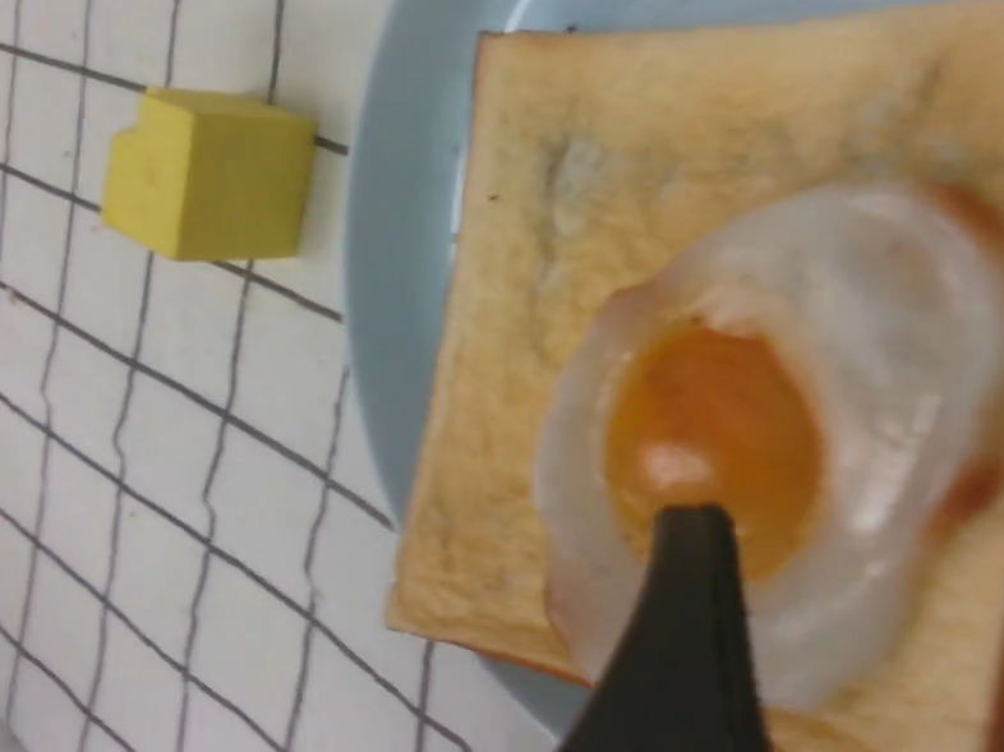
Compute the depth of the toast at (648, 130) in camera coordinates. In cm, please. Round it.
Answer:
20 cm
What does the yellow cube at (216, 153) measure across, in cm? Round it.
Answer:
5 cm
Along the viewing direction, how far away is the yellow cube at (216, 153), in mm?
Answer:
271 mm
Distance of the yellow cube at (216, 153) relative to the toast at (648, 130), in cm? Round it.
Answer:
12 cm
